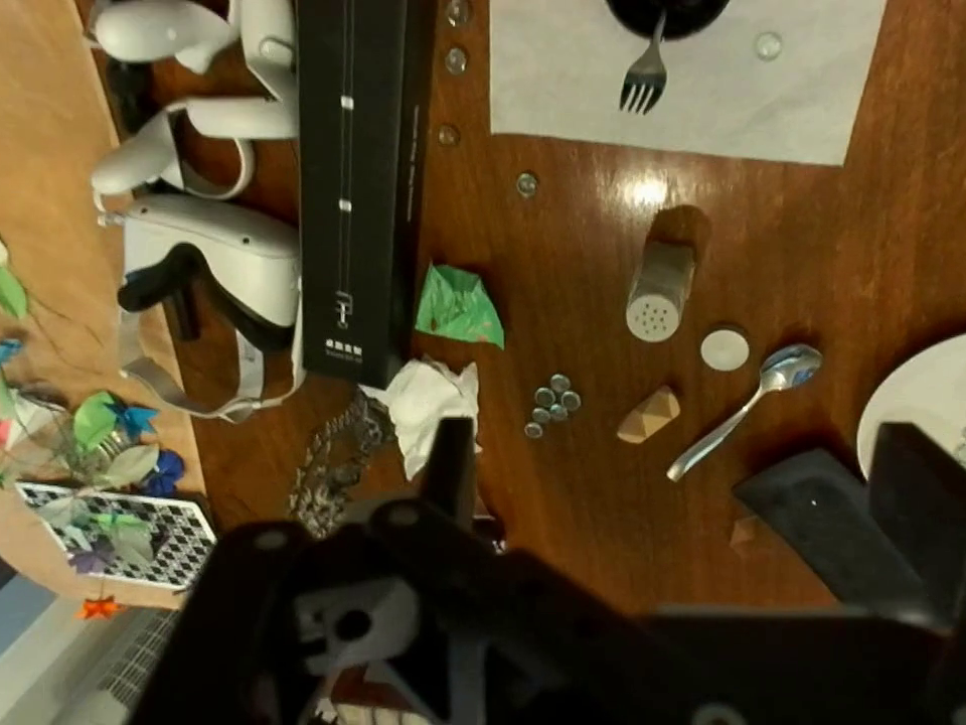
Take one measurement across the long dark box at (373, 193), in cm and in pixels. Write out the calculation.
Real size ≈ 9.7 cm
Opposite edges: (301, 193), (420, 193)
Apparent size = 420 − 301 = 119 px
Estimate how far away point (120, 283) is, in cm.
78.8
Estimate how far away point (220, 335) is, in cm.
80.8
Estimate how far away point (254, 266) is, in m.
0.643
